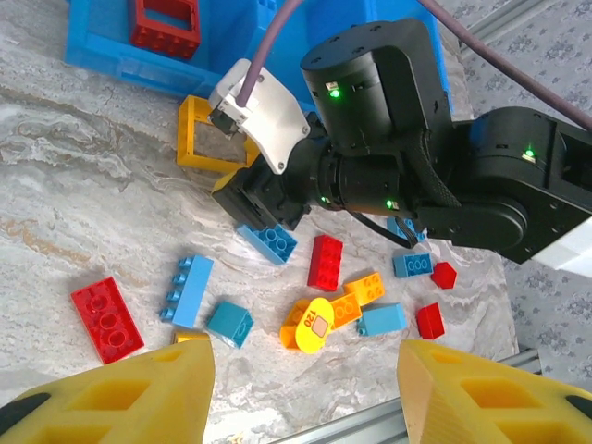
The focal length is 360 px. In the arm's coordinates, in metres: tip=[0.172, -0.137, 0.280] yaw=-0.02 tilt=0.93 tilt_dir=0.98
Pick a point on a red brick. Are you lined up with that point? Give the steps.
Red brick: pixel (107, 316)
Going straight down, the gripper lands at: (120, 339)
Offset right in the picture ≈ -0.011 m
Offset up in the picture ≈ 0.017 m
Picture right, in the arm's axes = (cos(yaw), sin(yaw)) = (cos(-0.02), sin(-0.02)) = (1.000, -0.020)
Picture up, in the arm's axes = (-sin(yaw), cos(yaw)) = (0.020, 1.000)
Move = offset right * picture right + offset up * picture up = -0.011 * (1.000, -0.020) + 0.017 * (0.020, 1.000) = (-0.011, 0.017) m
Target = tip + move = (0.172, -0.137) + (-0.011, 0.017) = (0.161, -0.120) m
Length of the move = sqrt((-0.011)^2 + 0.017^2) = 0.02025 m
Lined up (within 0.02 m)? 0.02025 >= 0.02, so no
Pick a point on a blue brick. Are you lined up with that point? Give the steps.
Blue brick: pixel (188, 289)
Going straight down, the gripper lands at: (120, 339)
Offset right in the picture ≈ 0.048 m
Offset up in the picture ≈ 0.042 m
Picture right, in the arm's axes = (cos(yaw), sin(yaw)) = (cos(-0.02), sin(-0.02)) = (1.000, -0.020)
Picture up, in the arm's axes = (-sin(yaw), cos(yaw)) = (0.020, 1.000)
Move = offset right * picture right + offset up * picture up = 0.048 * (1.000, -0.020) + 0.042 * (0.020, 1.000) = (0.049, 0.041) m
Target = tip + move = (0.172, -0.137) + (0.049, 0.041) = (0.221, -0.096) m
Length of the move = sqrt(0.049^2 + 0.041^2) = 0.064 m
Lined up (within 0.02 m)? 0.064 >= 0.02, so no
